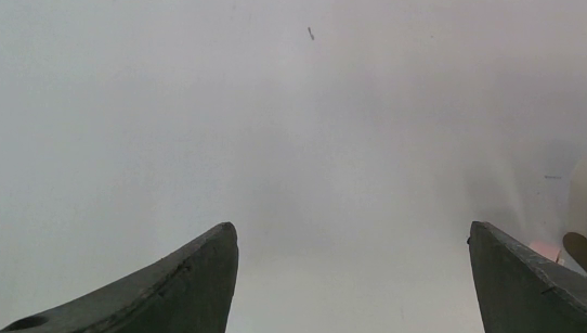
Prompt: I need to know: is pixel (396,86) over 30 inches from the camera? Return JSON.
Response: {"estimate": false}

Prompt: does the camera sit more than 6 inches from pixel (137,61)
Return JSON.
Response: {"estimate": true}

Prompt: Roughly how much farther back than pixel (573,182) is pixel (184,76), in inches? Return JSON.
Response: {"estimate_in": 4}

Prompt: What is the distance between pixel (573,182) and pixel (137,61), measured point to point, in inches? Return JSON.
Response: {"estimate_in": 12}

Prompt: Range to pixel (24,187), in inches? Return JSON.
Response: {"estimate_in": 13}

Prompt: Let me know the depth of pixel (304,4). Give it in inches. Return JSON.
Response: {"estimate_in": 15}

